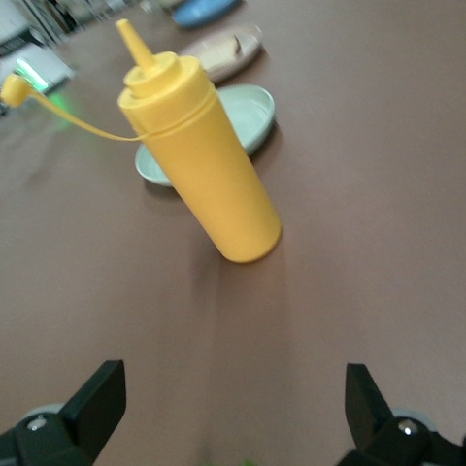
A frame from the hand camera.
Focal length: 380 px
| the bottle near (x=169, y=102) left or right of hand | Left. |
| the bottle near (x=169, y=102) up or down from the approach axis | Up. |
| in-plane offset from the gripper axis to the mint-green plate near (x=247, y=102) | Left 8mm, up 201mm. |
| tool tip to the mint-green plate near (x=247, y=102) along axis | 385mm. |
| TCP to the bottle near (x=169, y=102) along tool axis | 76mm. |
